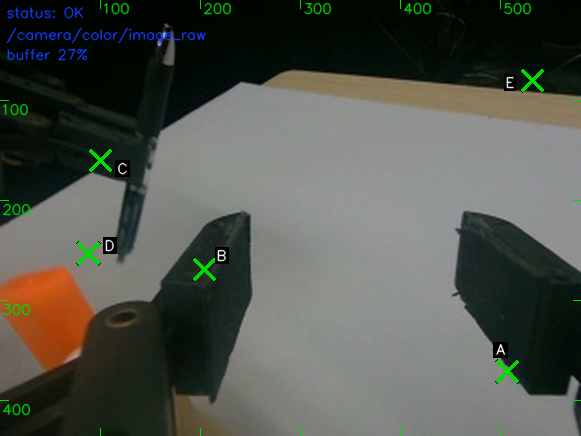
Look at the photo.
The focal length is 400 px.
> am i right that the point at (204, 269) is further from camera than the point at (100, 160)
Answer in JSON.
{"value": false}
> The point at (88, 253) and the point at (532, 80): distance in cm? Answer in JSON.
{"value_cm": 157.7}
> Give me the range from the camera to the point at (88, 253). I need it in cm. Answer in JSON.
{"value_cm": 38.6}
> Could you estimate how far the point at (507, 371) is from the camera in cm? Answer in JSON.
{"value_cm": 19.1}
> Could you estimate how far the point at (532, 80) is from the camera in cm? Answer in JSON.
{"value_cm": 139.1}
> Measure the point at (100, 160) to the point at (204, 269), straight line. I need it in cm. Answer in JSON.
{"value_cm": 15.6}
